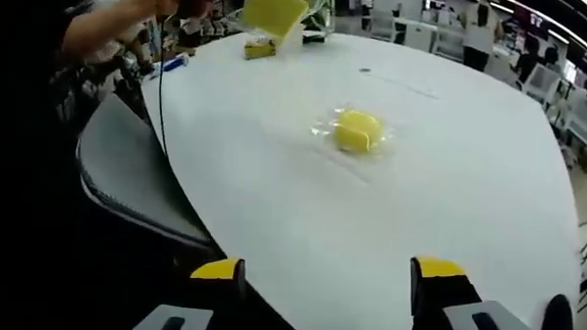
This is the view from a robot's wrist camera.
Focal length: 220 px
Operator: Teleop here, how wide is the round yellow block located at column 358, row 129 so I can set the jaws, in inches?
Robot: 2.8 in
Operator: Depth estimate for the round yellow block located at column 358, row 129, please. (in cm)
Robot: 31.6 cm
